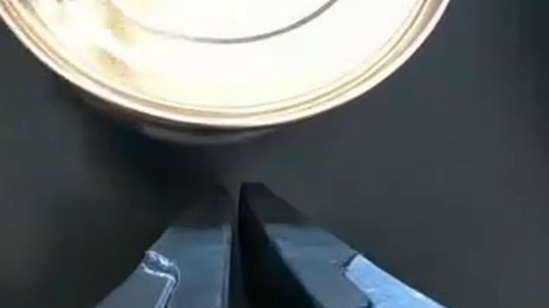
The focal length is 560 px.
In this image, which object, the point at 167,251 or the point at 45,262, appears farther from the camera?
the point at 45,262

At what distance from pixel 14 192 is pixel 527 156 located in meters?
0.119

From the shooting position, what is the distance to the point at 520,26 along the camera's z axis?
156mm

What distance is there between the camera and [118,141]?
0.407 ft

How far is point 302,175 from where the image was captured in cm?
13.1

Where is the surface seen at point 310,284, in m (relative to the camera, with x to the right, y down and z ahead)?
(0.004, 0.015, 0.069)

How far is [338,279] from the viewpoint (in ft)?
0.231

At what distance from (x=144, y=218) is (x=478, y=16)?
0.328 ft

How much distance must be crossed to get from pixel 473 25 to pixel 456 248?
5.8 cm

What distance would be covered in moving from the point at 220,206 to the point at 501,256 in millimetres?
75

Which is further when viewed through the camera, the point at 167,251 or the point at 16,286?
the point at 16,286

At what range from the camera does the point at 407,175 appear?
0.138 metres

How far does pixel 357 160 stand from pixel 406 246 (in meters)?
0.022

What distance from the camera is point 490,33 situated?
0.153 m

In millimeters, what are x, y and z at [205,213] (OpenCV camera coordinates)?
(-11, 9, 89)

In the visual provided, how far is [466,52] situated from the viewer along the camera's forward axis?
0.493ft

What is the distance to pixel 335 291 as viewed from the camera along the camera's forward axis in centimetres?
6.8

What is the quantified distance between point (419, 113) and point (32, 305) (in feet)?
0.324

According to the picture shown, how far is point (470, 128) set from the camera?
0.143 m

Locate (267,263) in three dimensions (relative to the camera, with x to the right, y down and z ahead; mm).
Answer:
(-1, 16, 83)
